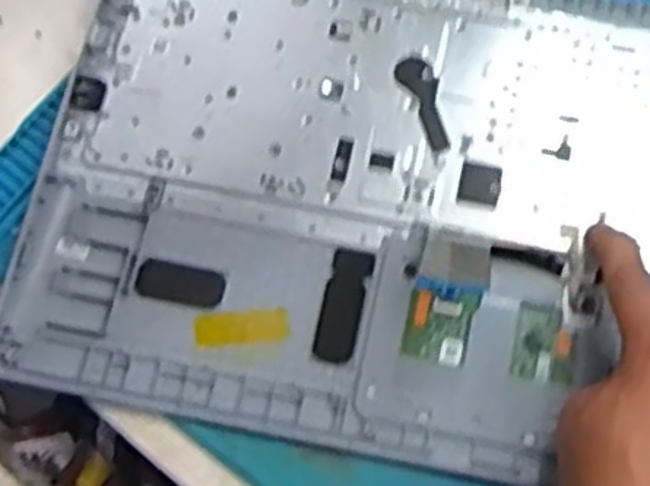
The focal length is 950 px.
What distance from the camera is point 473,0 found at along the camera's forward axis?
46.9 centimetres

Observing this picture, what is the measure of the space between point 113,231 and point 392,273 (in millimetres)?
132

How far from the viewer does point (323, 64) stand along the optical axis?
1.531 ft

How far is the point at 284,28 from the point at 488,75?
10.5 centimetres

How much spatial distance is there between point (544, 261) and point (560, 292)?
16mm

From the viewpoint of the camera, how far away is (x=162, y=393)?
0.439m

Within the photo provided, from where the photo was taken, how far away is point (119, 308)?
44.8 cm

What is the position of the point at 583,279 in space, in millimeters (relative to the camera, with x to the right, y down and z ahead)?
(119, 17, 431)

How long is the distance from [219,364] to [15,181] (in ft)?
0.444

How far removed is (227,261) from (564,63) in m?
0.190

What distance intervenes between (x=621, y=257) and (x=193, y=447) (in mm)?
207

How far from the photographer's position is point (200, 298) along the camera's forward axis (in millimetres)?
448

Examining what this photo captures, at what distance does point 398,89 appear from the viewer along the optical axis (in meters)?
0.463

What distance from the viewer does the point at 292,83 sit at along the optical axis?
0.466 metres

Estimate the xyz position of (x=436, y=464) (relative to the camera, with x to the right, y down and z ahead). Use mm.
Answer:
(49, 96, 422)

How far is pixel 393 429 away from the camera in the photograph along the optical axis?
0.426 m

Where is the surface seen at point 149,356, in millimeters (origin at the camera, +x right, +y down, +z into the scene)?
(-77, 50, 442)

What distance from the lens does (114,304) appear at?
1.470 feet
